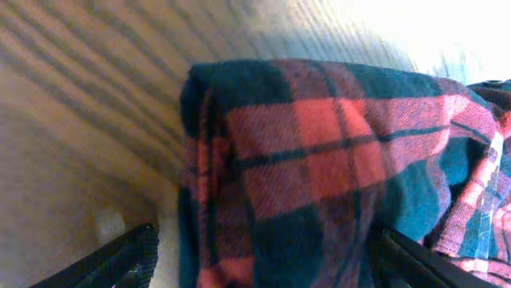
Where does the plaid shirt near (x=319, y=152) sit, left or right, with respect to the gripper?
[A] right
[B] left
Answer: A
how about the plaid shirt near (x=319, y=152), up or down from the gripper axis in the gripper cam?
[A] up
[B] down
Answer: A
Checking: how far is the plaid shirt near (x=319, y=152) from my camera right now?
[A] 0.081 m
[B] 0.053 m
[C] 0.034 m
[D] 0.022 m
Answer: A
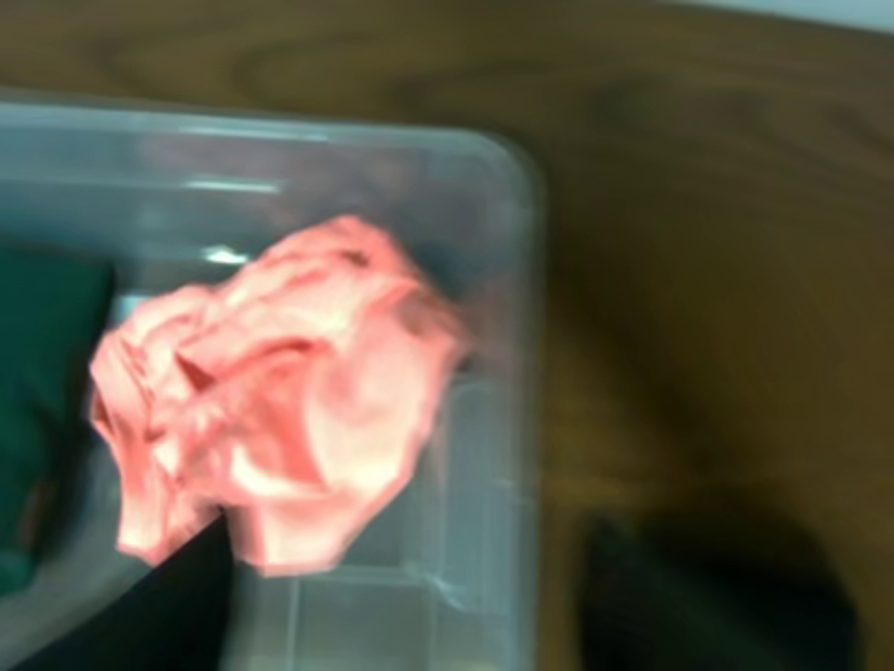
Where does the pink cloth near (x=287, y=410) sit, left or right, with respect to the gripper?
[A] right
[B] left
Answer: B
Checking: how far is the pink cloth near (x=287, y=410) from my camera right now?
[A] 0.123 m
[B] 0.257 m
Answer: B
